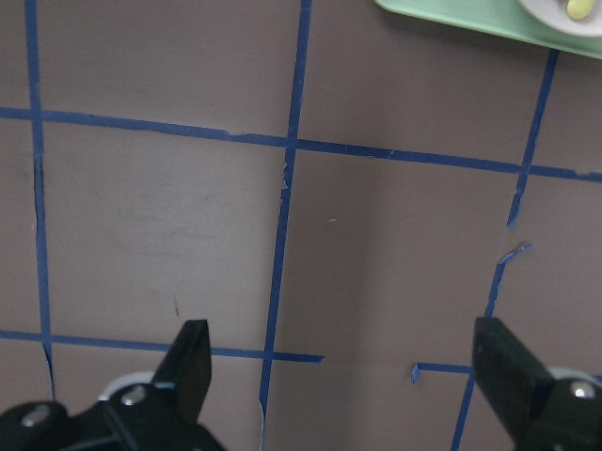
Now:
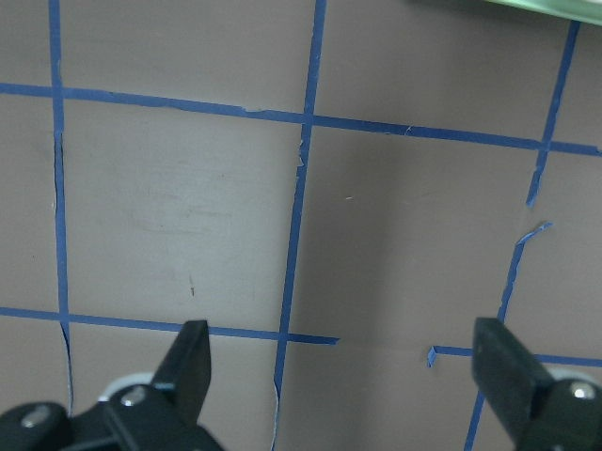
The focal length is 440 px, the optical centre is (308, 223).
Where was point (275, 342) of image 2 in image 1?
[260, 361]
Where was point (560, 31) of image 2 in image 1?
[539, 59]
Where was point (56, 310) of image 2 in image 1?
[38, 331]
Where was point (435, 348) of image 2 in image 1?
[419, 364]
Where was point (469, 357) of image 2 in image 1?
[453, 373]
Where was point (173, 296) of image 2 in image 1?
[157, 317]
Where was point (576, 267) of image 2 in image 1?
[554, 285]
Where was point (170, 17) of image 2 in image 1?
[152, 40]
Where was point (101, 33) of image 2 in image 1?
[81, 56]
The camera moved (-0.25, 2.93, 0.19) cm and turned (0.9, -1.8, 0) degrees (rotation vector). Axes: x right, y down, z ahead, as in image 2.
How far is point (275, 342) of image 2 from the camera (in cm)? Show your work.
Match in image 1: (260, 361)
Lens distortion: small
Without the rotation = (260, 361) rotated by (-0.9, 1.8, 0) degrees = (274, 368)
Shift in y = 368 - 342 = 26 px
Pixels from centre = 368 - 223 = 145 px
Depth = (focal length · move down - pixels from centre · move ahead) / shift = (440 · 2.93 - 145 · 0.19) / 26 = (1289.2 - 27.55) / 26 = 1261.65 / 26 = 48.5 cm
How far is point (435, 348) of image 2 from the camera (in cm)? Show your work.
Match in image 1: (419, 364)
Lens distortion: small
Without the rotation = (419, 364) rotated by (-0.9, 1.8, 0) degrees = (434, 373)
Shift in y = 373 - 348 = 25 px
Pixels from centre = 373 - 223 = 150 px
Depth = (focal length · move down - pixels from centre · move ahead) / shift = (440 · 2.93 - 150 · 0.19) / 25 = (1289.2 - 28.5) / 25 = 1260.7 / 25 = 50.4 cm
